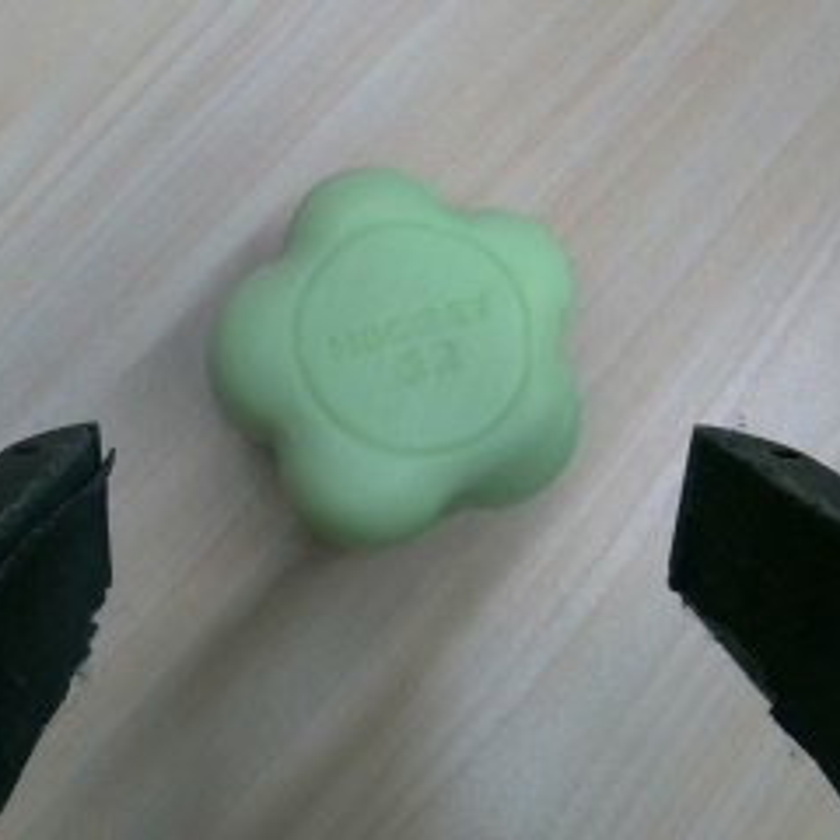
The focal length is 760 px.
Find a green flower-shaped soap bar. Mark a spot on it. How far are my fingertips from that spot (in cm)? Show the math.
Where the fingertips would meet: at (390, 470), depth ≈ 11.4 cm
Green flower-shaped soap bar: at (390, 369), depth ≈ 12.1 cm
Ahead = object depth - fingertip depth = 12.1 - 11.4 = 0.7 cm
Right of the fingertips ≈ 0.1 cm
Down from the fingertips ≈ -1.6 cm
Straight-line distance = √(ahead² + right² + down²) = √(0.7² + 0.1² + (-1.6)²) = 1.7 cm
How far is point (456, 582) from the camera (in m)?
0.152
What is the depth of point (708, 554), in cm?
9.0
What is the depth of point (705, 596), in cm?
9.1
